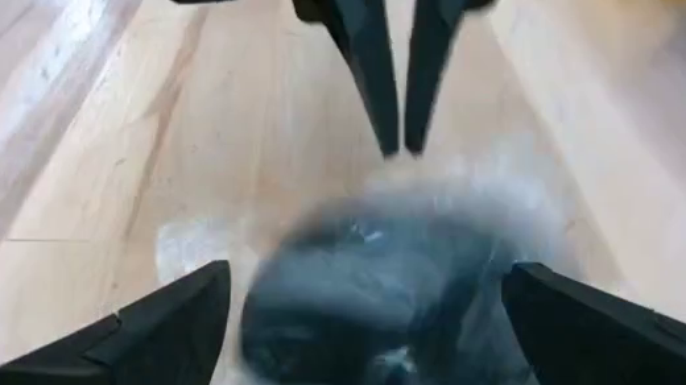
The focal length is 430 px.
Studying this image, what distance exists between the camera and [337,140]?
0.207 m

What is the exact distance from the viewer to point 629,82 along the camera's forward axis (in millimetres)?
255

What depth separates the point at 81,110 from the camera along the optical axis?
0.695 feet

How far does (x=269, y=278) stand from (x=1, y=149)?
14.8 centimetres

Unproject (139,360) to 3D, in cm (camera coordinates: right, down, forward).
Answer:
(-3.1, 2.5, 6.2)

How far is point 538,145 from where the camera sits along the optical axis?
212mm

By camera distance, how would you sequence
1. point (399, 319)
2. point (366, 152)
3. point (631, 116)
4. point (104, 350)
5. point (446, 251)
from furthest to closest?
point (631, 116)
point (366, 152)
point (446, 251)
point (399, 319)
point (104, 350)

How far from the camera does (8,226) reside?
0.163 metres

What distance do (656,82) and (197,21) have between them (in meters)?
0.284

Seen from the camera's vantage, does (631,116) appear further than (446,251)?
Yes

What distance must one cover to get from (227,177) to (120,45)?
13.6 cm

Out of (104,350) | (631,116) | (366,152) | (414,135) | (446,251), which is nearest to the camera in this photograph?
(104,350)

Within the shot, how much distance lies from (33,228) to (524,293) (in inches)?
6.99

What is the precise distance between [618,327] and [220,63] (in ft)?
0.763

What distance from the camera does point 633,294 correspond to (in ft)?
0.523

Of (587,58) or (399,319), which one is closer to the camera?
(399,319)

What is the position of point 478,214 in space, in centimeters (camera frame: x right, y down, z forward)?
(5.7, 0.9, 18.1)

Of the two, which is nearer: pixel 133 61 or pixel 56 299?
pixel 56 299

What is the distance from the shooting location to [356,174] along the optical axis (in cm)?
19.2

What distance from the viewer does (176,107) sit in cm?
21.8

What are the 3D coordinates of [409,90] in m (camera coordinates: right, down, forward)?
(0.019, -0.030, 0.125)

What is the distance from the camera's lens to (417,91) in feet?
0.409

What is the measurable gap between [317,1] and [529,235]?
0.398 ft
